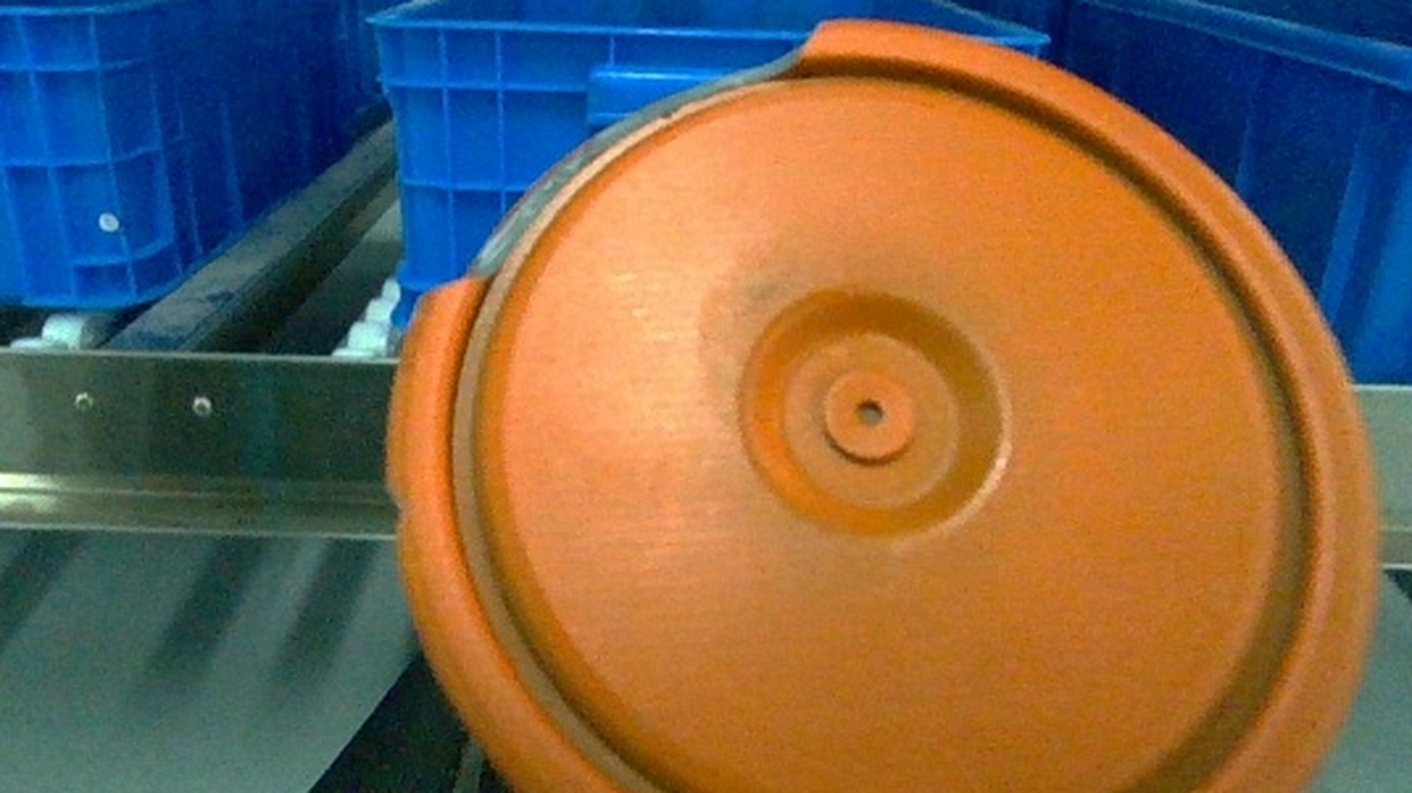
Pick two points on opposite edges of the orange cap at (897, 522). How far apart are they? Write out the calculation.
Real span ≈ 5.9 cm
Endpoints: (519, 789), (1278, 255)
Span in the image = √((1278 - 519)² + (789 - 255)²) = 928 px
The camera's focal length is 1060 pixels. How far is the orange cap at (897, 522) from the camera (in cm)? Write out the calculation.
Distance = focal length × real span / span in the image = 1060 × 5.9 / 928 = 6.7 cm
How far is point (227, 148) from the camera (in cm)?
68.3
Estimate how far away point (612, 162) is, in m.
0.070
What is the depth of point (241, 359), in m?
0.500
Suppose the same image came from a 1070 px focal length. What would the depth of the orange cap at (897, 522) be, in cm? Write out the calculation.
Distance = focal length × real span / span in the image = 1070 × 5.9 / 928 = 6.8 cm
